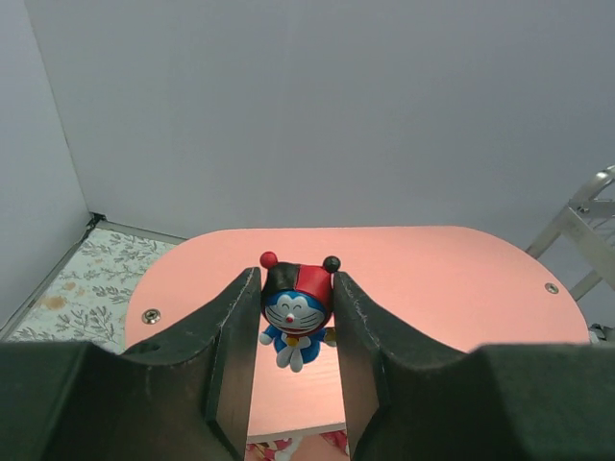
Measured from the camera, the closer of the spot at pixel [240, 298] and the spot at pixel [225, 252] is the spot at pixel [240, 298].
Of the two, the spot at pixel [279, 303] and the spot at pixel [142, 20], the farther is the spot at pixel [142, 20].
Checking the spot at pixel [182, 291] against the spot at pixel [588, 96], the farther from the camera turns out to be the spot at pixel [588, 96].
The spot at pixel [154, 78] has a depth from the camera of 599mm.
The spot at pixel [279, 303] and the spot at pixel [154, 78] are 584mm apart.
